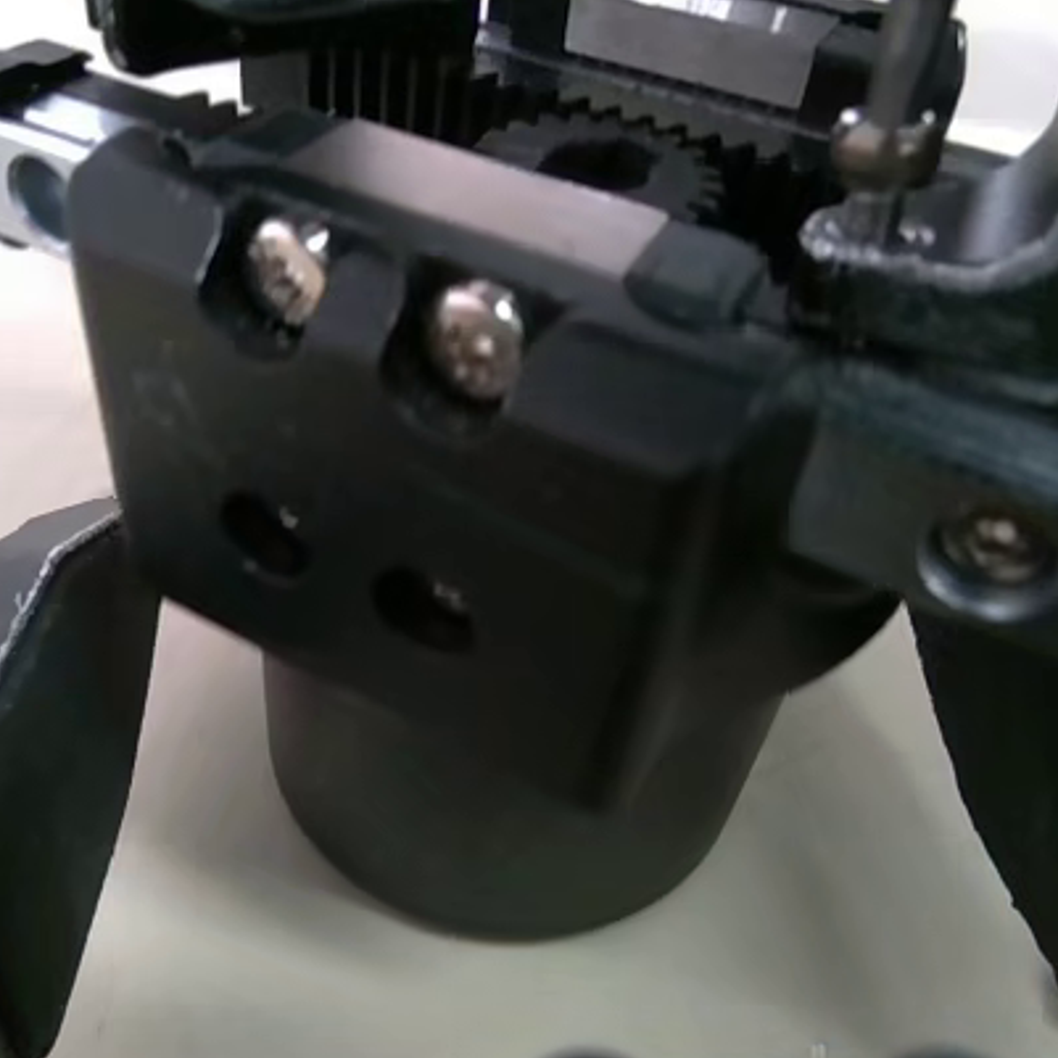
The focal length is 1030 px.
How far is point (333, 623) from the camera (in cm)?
6.2
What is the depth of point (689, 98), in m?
0.074
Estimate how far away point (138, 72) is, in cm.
7.0
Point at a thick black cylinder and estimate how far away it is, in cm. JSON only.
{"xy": [431, 827], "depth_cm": 8.4}
